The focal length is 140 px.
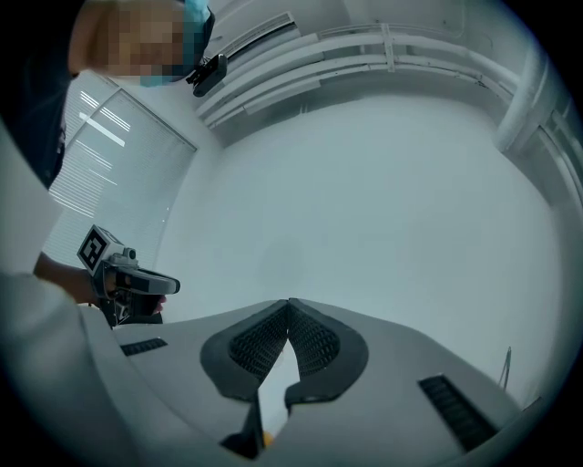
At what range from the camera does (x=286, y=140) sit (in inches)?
42.79

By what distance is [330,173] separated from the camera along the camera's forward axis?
0.80 meters

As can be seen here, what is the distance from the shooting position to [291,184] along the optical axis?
89.2 cm

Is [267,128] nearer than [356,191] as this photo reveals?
No

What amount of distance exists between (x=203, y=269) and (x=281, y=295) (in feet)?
2.38

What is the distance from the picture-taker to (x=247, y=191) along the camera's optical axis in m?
1.05

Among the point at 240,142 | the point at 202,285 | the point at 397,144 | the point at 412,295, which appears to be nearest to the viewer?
the point at 412,295

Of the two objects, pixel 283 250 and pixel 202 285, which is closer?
pixel 283 250

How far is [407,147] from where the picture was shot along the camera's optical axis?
0.63 meters

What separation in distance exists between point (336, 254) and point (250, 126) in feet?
6.18

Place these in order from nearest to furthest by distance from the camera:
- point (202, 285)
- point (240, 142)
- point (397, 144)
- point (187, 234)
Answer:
point (397, 144) < point (202, 285) < point (187, 234) < point (240, 142)

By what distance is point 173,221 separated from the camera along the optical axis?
110.5 cm

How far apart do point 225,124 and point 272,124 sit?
0.82 m

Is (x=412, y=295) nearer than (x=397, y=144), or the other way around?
(x=412, y=295)

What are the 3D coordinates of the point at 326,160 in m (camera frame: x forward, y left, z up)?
(0.847, -0.232, 0.477)

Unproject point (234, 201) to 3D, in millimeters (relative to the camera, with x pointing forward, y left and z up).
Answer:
(1080, 476, 251)

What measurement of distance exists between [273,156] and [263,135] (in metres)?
0.48

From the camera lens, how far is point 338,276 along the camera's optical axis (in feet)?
1.98

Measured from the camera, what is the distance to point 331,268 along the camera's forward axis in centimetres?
63.0

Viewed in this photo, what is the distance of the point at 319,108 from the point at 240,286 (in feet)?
5.60

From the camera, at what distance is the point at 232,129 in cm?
165.2

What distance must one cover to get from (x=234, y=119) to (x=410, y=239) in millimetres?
2274

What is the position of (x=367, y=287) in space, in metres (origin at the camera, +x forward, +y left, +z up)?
(0.537, -0.333, -0.249)
